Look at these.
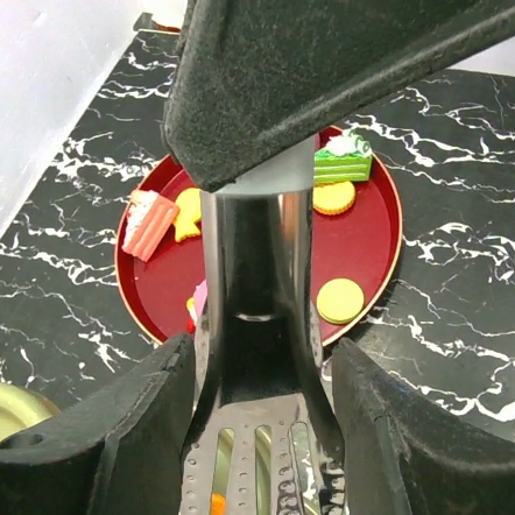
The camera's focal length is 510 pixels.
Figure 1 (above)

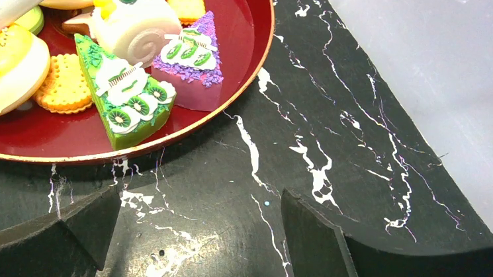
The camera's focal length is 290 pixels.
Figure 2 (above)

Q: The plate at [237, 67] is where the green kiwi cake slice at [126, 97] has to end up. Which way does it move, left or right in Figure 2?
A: Right.
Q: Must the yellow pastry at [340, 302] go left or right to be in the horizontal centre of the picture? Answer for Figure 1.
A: Left.
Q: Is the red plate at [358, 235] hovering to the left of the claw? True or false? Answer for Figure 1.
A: False.
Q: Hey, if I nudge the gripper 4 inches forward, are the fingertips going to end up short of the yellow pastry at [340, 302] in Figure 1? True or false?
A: True.
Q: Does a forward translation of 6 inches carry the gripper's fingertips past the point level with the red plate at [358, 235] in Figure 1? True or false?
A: False.
